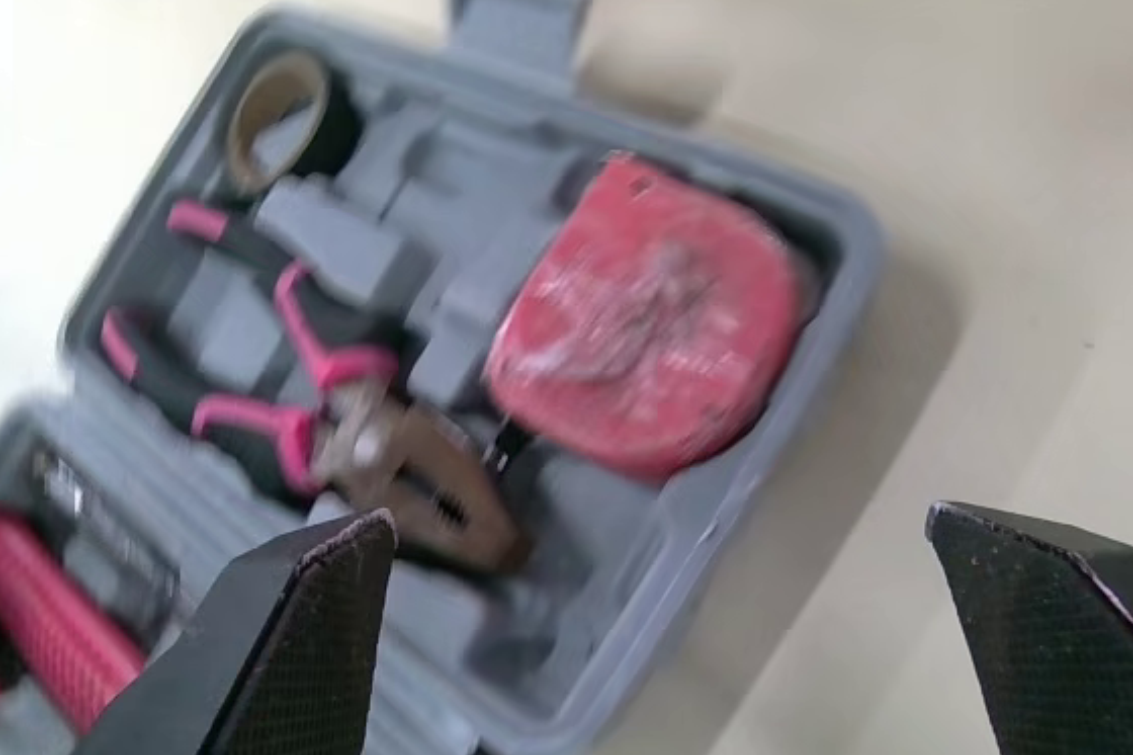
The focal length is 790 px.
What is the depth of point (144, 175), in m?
0.252
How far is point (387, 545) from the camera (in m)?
0.099
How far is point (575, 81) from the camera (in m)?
0.177
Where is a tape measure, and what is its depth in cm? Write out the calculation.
Pixel: (644, 314)
Edges: (584, 456), (720, 196)
Span in the image = sqrt((720 - 584)^2 + (456 - 196)^2) = 293 px
Actual span: about 5.3 cm
Depth = focal length * actual span / span in the image = 790 * 5.3 / 293 = 14.3 cm
